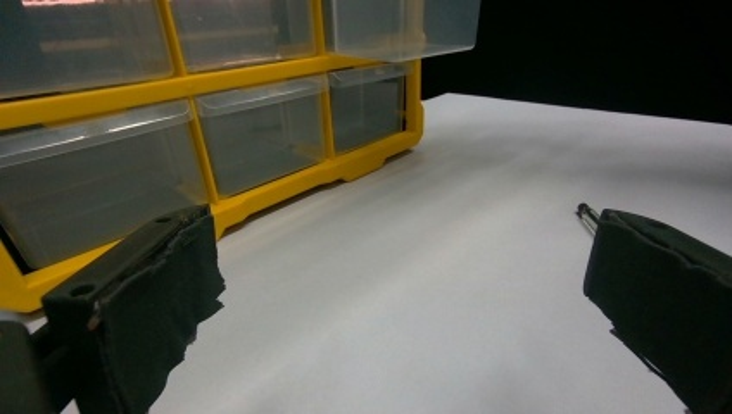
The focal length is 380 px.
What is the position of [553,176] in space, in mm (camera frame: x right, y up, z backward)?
(185, 30, -369)

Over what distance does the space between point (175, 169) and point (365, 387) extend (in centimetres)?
19.6

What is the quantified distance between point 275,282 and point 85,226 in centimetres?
12.4

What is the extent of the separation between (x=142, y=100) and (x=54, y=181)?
68mm

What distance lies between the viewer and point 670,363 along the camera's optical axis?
0.071 meters

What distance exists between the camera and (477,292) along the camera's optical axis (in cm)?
22.6

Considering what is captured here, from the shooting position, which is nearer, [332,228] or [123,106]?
[123,106]

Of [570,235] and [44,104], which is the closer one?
[44,104]

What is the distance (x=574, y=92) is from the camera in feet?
1.980

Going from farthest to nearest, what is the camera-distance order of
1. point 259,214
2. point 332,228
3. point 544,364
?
point 259,214 > point 332,228 > point 544,364

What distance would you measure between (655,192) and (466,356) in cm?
26.5

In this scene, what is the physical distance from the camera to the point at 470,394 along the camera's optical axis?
16.6 centimetres

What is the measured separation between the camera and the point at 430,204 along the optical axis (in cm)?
33.0

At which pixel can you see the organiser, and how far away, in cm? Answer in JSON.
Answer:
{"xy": [259, 81], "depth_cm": 28.3}

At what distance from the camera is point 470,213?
312mm

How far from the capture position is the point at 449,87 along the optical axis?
747mm

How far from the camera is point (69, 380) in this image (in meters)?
0.059

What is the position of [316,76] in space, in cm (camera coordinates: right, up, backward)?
(-4.2, 11.2, -32.1)
